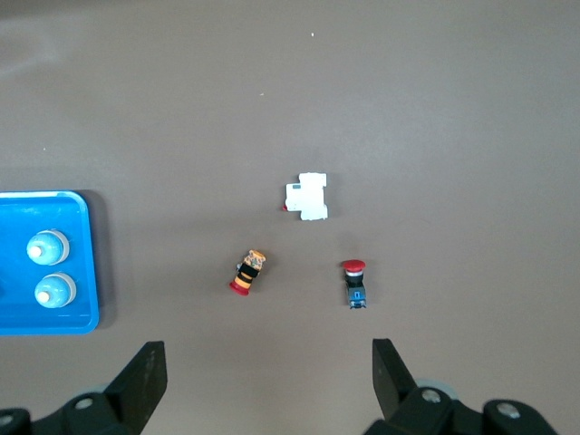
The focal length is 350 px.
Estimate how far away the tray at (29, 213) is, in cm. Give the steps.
Physical span ≈ 26.5 cm
Edge pixels: (49, 191), (49, 333)
Span in pixels = 333 − 191 = 142 px
Depth = focal length × physical span ÷ span in pixels = 350 × 26.5 ÷ 142 = 65.3 cm
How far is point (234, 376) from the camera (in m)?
0.669
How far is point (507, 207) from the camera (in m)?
0.597
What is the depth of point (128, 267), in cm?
64.8
